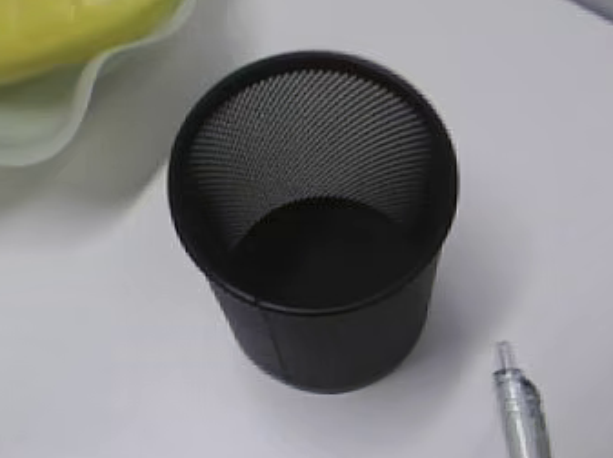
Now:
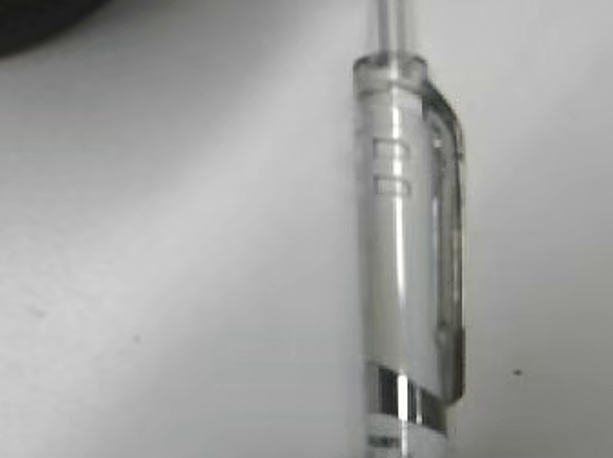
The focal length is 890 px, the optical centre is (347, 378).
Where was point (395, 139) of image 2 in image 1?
[513, 398]
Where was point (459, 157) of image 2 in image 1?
[539, 400]
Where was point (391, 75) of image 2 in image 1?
[509, 376]
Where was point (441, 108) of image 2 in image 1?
[529, 385]
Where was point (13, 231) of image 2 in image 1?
[380, 447]
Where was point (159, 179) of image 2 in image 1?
[429, 423]
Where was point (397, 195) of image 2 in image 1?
[517, 418]
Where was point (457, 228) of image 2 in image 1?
[543, 428]
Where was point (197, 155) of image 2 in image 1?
[441, 413]
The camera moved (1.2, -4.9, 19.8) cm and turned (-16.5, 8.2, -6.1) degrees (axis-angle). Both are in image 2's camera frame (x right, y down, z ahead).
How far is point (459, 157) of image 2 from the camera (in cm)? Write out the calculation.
In image 1: (539, 400)
Lens distortion: small
Without the rotation = (539, 400) rotated by (16.5, -8.2, 6.1) degrees = (423, 155)
Shift in x = 423 - 459 = -36 px
Pixels from centre = 423 - 347 = 76 px
Depth = (focal length * move right - pixels from centre * move ahead) / shift = (890 * 1.2 - 76 * 19.8) / (-36) = (1068 - 1504.8) / (-36) = -436.8 / (-36) = 12.1 cm
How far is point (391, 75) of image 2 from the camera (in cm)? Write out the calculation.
In image 1: (509, 376)
Lens distortion: small
Without the rotation = (509, 376) rotated by (16.5, -8.2, 6.1) degrees = (396, 126)
Shift in y = 126 - 75 = 51 px
Pixels from centre = 126 - 378 = -252 px
Depth = (focal length * move down - pixels from centre * move ahead) / shift = (890 * (-4.9) - (-252) * 19.8) / 51 = (-4361 - (-4989.6)) / 51 = 628.6 / 51 = 12.3 cm
